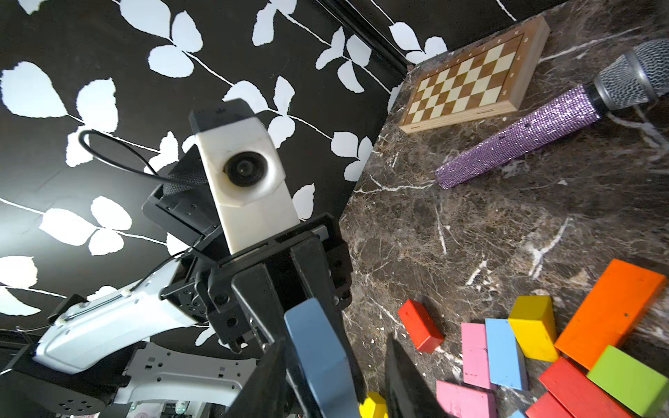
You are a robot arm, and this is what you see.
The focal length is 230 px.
Asked which side of the orange block at (x=426, y=335) the glittery purple bar is on, which answer would be a lie, left or right?
Answer: left
To decrease the gap between the glittery purple bar and the orange block at (x=426, y=335) by moving only the glittery purple bar, do I sweep it right or left in the image?
Answer: left
Moving your eyes upward from the bottom of the picture, which do you hit first: the glittery purple bar or the orange block at (x=426, y=335)?
Answer: the orange block
